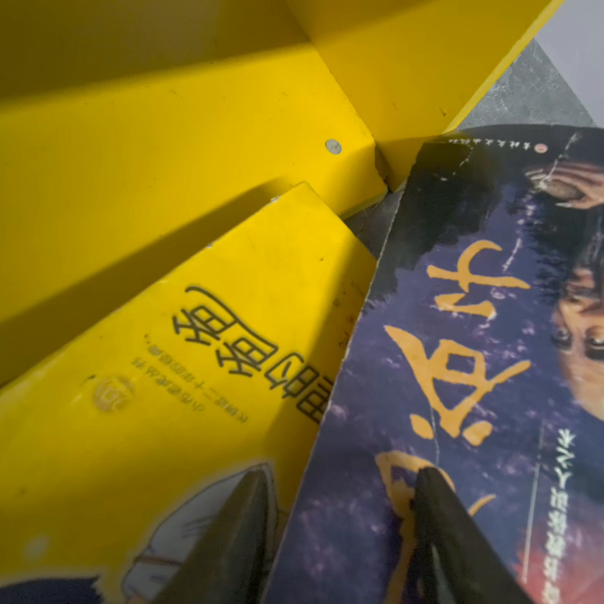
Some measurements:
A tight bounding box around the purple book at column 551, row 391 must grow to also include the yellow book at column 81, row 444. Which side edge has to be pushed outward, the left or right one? left
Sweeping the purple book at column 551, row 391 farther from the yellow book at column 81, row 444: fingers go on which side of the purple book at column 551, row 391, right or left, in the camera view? left
